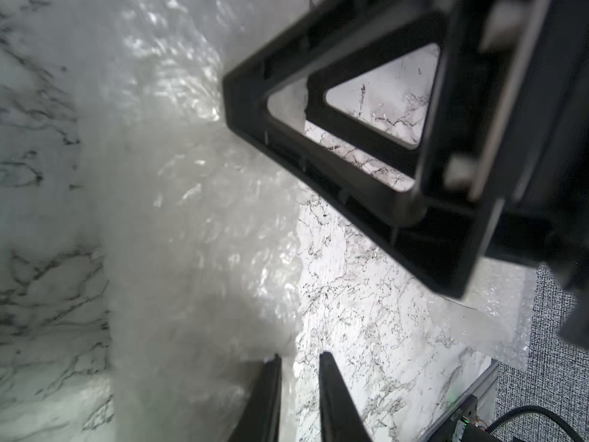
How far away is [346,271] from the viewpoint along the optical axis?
0.20 m

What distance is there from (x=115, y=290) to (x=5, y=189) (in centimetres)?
4.7

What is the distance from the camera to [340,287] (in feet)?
0.64

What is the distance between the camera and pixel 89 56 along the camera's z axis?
0.295ft

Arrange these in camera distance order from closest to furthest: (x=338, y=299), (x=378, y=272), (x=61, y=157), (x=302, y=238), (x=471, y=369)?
(x=61, y=157) → (x=302, y=238) → (x=338, y=299) → (x=378, y=272) → (x=471, y=369)

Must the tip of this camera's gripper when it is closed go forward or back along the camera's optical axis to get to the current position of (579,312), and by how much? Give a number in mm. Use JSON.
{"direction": "back", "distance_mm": 40}

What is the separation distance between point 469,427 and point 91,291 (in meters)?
0.52

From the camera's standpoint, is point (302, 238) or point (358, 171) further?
point (302, 238)

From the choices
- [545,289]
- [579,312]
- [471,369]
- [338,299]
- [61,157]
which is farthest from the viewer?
[545,289]

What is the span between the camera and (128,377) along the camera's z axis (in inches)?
4.18

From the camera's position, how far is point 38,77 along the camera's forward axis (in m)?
0.08

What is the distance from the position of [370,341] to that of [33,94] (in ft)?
0.86

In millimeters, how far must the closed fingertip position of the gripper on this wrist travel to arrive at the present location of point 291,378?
88

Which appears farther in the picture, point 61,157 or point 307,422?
point 307,422

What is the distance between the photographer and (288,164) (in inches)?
3.54

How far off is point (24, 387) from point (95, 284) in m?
0.04

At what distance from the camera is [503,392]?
59.8cm

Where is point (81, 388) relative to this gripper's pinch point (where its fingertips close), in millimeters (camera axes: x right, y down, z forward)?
(-85, 11, 3)

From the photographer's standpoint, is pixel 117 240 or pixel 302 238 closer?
pixel 117 240

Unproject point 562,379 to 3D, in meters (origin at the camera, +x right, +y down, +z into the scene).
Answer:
(0.584, 0.324, 0.540)

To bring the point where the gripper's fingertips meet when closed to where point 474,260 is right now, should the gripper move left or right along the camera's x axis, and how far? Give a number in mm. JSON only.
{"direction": "right", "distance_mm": 42}

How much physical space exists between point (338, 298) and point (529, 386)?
69.9 cm

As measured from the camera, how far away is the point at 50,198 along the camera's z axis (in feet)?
0.29

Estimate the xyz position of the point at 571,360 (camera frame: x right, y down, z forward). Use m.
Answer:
(0.597, 0.281, 0.533)

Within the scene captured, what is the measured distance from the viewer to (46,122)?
8.5 centimetres

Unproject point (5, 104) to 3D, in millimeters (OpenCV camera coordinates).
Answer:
(-94, -36, 79)

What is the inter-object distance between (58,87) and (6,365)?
3.66 inches
